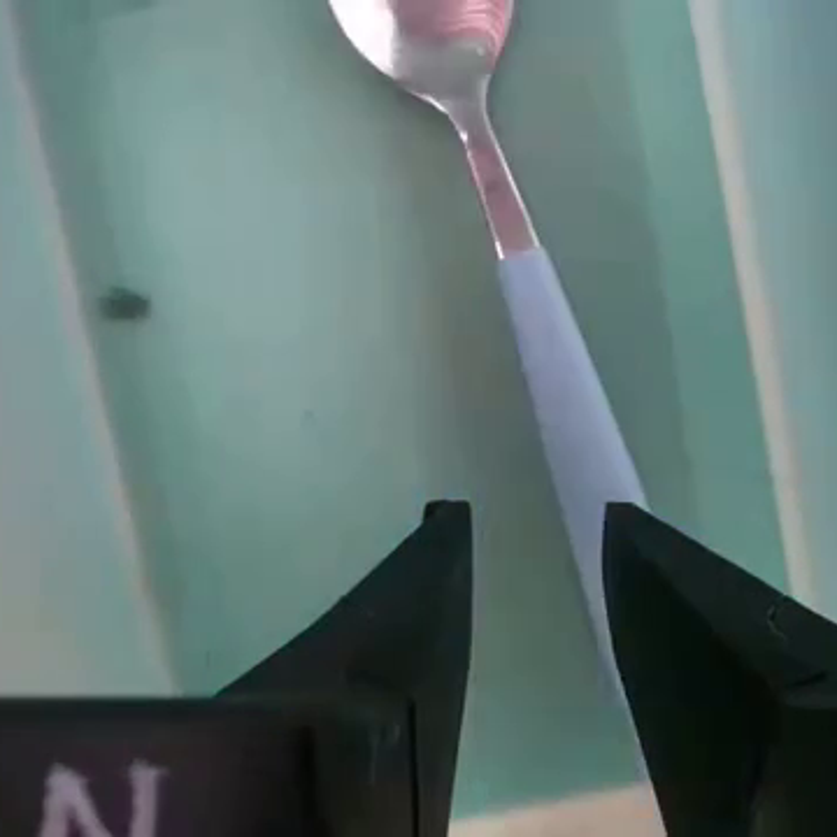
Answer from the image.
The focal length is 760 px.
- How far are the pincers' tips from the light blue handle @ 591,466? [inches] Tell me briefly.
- I'd put it at 1.1 inches.
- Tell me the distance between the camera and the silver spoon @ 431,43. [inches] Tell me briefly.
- 4.8 inches.
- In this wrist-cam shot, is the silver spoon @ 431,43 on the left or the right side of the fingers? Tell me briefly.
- Confirmed: left.
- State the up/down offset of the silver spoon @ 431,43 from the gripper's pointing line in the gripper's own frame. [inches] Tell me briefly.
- Move 2.7 inches up.
